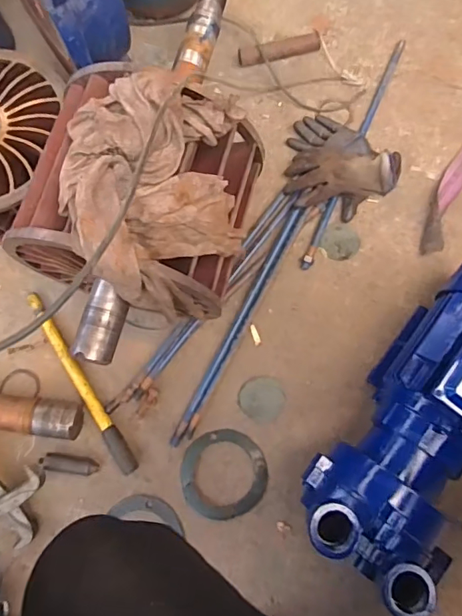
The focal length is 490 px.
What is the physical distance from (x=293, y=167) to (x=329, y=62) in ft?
0.91

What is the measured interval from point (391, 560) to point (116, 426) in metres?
0.48

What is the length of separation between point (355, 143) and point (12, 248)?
655mm

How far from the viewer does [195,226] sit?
0.66m

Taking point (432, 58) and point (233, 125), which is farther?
point (432, 58)

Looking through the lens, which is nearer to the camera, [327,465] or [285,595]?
[327,465]

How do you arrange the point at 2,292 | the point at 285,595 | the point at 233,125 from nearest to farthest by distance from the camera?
the point at 233,125 → the point at 285,595 → the point at 2,292

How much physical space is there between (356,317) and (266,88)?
1.709 ft

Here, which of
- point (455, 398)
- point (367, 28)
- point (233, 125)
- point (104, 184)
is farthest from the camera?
point (367, 28)

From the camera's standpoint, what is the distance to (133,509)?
85.0cm

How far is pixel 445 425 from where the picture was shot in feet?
2.31

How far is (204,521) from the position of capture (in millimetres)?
848

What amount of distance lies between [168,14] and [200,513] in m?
1.00

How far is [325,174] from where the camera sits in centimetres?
92.2

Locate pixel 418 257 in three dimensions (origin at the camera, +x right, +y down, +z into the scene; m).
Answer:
(0.352, -0.096, 0.924)

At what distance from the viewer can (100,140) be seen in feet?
1.94

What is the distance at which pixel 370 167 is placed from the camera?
3.051 feet

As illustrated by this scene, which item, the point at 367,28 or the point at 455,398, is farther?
the point at 367,28

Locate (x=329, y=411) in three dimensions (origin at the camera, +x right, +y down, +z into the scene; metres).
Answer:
(0.175, 0.181, 0.887)

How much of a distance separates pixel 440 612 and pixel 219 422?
1.516 feet

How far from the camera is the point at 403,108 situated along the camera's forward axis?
1.01m

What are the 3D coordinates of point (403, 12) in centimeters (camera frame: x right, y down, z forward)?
(38.2, -65.5, 105.9)

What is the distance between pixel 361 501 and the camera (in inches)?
27.23
